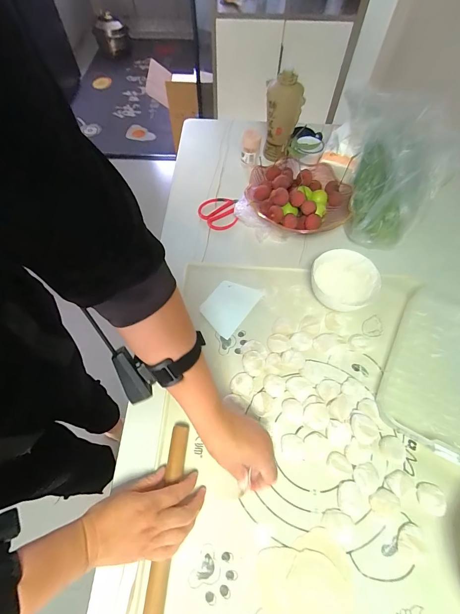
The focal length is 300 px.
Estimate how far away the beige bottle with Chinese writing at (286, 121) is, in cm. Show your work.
Endpoints: (285, 70), (279, 159)
Physical size ≈ 22.1 cm
Size in pixels = √((285 - 279)² + (159 - 70)²) = 89 px
Distance from the camera = focal length · physical size / size in pixels = 300 · 22.1 / 89 = 74.5 cm
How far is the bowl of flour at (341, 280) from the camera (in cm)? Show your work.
Endpoints: (310, 280), (381, 280)
Physical size ≈ 14.0 cm
Size in pixels = 381 - 310 = 71 px
Distance from the camera = focal length · physical size / size in pixels = 300 · 14.0 / 71 = 59.2 cm
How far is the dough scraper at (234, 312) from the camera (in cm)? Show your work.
Endpoints: (257, 289), (220, 336)
Physical size ≈ 12.3 cm
Size in pixels = √((257 - 220)² + (336 - 289)²) = 60 px
Distance from the camera = focal length · physical size / size in pixels = 300 · 12.3 / 60 = 61.5 cm
